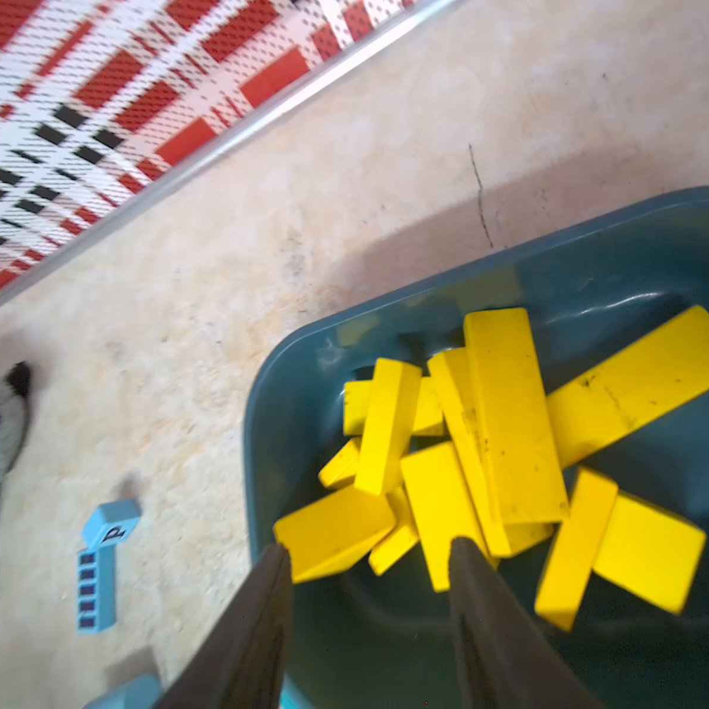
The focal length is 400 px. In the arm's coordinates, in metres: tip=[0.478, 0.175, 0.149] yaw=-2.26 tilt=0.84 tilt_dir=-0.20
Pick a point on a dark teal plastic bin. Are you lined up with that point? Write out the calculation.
Dark teal plastic bin: pixel (702, 205)
Spot straight below the gripper: (469, 520)
Error right in the image ≈ 0.093 m
Error up in the image ≈ 0.103 m
Image right, in the arm's axes = (cos(yaw), sin(yaw)) = (cos(-2.26), sin(-2.26)) = (-0.636, -0.772)
Image up, in the arm's axes = (-sin(yaw), cos(yaw)) = (0.772, -0.636)
Move = error right × image right + error up × image up = 0.093 × (-0.636, -0.772) + 0.103 × (0.772, -0.636) = (0.020, -0.137) m
Goal = tip + move = (0.478, 0.175) + (0.020, -0.137) = (0.498, 0.038) m
Distance to move = √(0.020² + (-0.137)²) = 0.138 m
Lined up (within 0.02 m)? 0.138 ≥ 0.02, so no
